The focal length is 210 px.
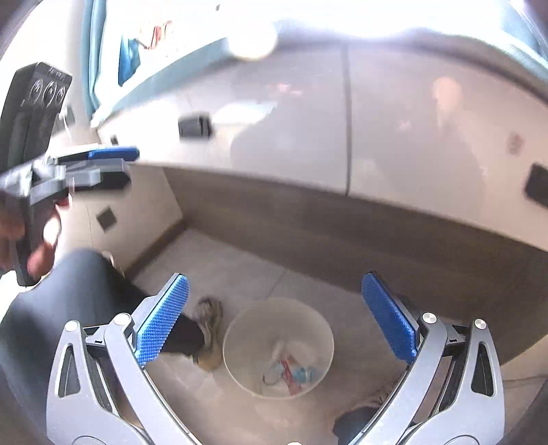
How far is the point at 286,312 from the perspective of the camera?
0.489 meters

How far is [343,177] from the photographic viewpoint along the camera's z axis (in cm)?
21.4

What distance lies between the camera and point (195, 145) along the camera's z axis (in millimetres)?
306

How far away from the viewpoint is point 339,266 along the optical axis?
0.663 metres

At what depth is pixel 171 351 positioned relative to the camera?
44.2 centimetres

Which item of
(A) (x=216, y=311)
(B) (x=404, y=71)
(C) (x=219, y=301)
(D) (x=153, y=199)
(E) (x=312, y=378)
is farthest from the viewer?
(D) (x=153, y=199)

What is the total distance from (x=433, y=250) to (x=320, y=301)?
0.430m

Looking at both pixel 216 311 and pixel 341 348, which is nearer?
pixel 341 348

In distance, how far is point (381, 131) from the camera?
0.162 meters

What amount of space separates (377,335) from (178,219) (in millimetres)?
1096

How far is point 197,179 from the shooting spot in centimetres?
81.2

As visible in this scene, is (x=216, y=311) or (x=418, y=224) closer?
(x=418, y=224)

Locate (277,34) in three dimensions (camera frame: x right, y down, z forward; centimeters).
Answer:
(0.2, -15.8, 13.3)

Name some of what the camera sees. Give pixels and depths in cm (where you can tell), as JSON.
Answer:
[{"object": "red wrapper", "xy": [288, 375], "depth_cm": 49.9}, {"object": "tiled floor", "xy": [240, 270], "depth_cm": 86.8}, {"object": "shoe", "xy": [209, 329], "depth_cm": 58.1}, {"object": "white bin", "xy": [240, 370]}]

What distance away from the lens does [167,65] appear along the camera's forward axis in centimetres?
20.2

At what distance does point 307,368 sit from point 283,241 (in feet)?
1.436

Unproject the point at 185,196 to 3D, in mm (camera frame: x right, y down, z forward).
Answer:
(-435, -96, 958)

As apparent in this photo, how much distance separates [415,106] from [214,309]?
0.756 metres
